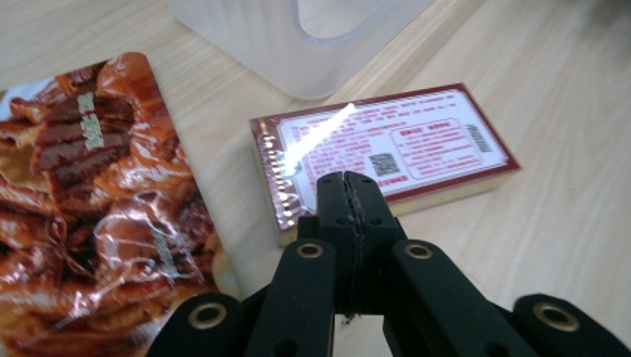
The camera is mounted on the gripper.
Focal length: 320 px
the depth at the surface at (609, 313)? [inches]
Somewhere near 5.9 inches.
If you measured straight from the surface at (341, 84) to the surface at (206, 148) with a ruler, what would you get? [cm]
approx 8.8 centimetres
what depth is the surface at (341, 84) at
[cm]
The depth is 19.7 centimetres.
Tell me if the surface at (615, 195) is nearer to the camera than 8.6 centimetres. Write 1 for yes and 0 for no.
0
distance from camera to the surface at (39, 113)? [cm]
16.4 centimetres from the camera.
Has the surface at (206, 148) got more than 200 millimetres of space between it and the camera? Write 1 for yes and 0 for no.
0
